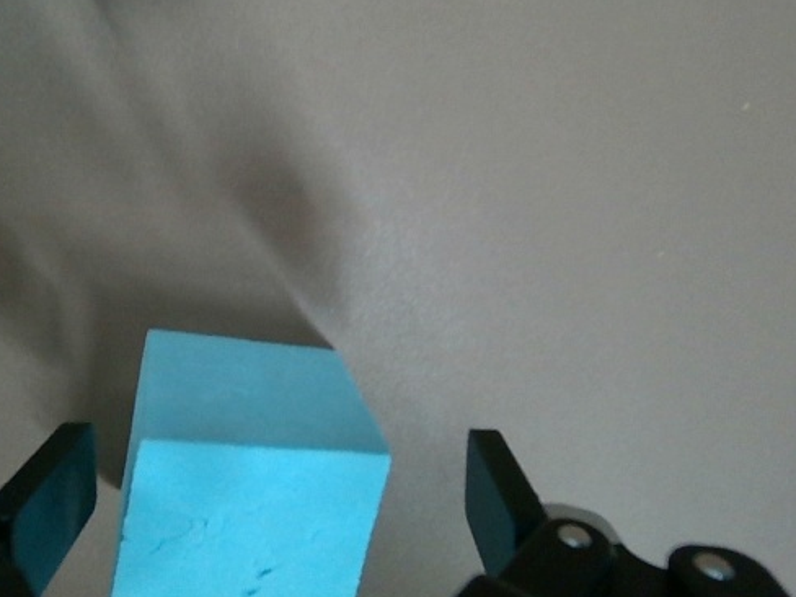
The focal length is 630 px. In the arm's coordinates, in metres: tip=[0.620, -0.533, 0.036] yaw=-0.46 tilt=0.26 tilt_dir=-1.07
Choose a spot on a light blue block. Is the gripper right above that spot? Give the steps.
Light blue block: at (256, 472)
Spot straight below the gripper: (281, 461)
Offset right in the picture ≈ -0.008 m
Offset up in the picture ≈ 0.009 m
Picture right, in the arm's axes = (cos(yaw), sin(yaw)) = (cos(-0.46), sin(-0.46)) = (0.896, -0.444)
Picture up, in the arm's axes = (-sin(yaw), cos(yaw)) = (0.444, 0.896)
Move = offset right × picture right + offset up × picture up = -0.008 × (0.896, -0.444) + 0.009 × (0.444, 0.896) = (-0.003, 0.012) m
New position = tip + move = (0.620, -0.533) + (-0.003, 0.012) = (0.617, -0.521) m
Length of the move = √((-0.003)² + 0.012²) = 0.012 m
Lined up (within 0.02 m)? 0.012 < 0.02, so yes
